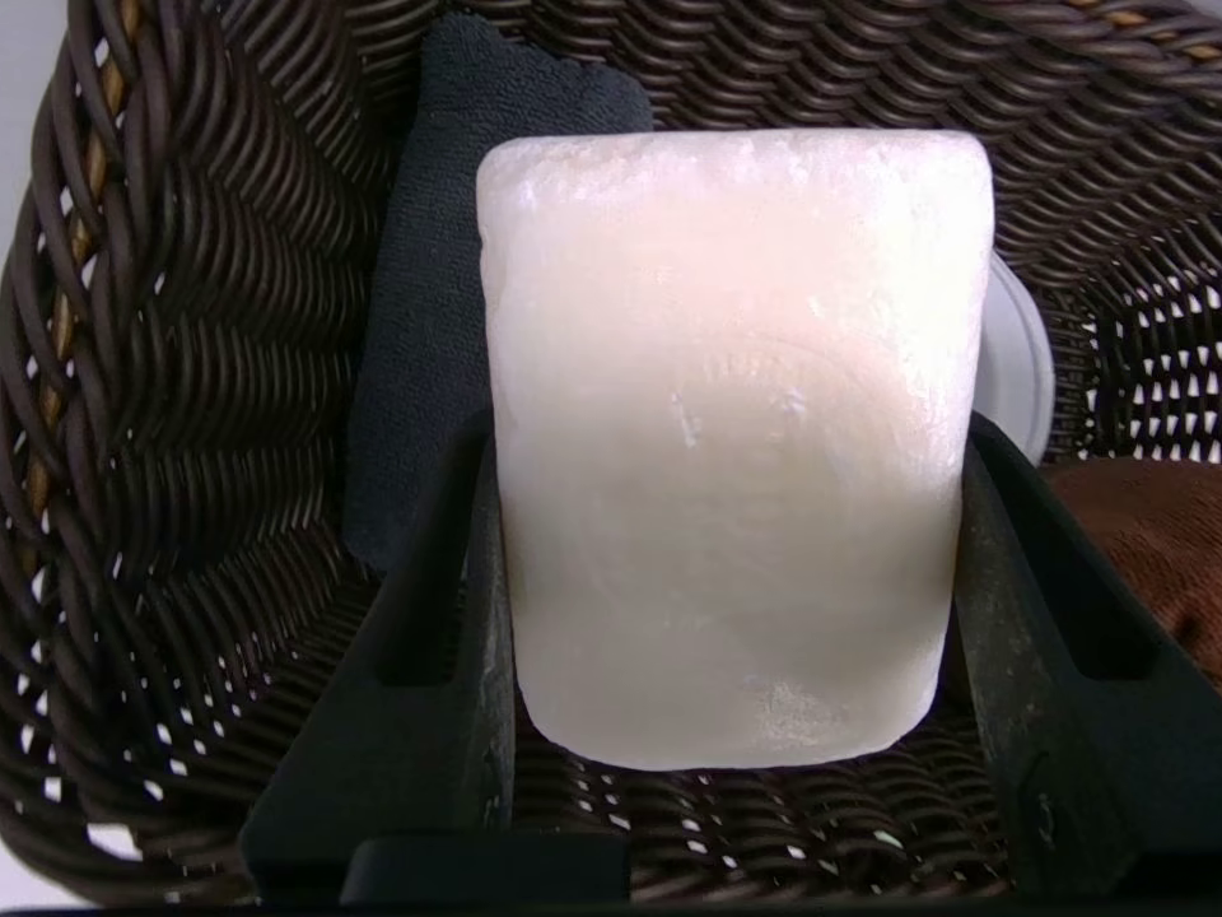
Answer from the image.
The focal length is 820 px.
A gripper closing on the white soap bar needs an opening of about 5.5 cm.
The depth of the dark grey towel is 18.7 cm.
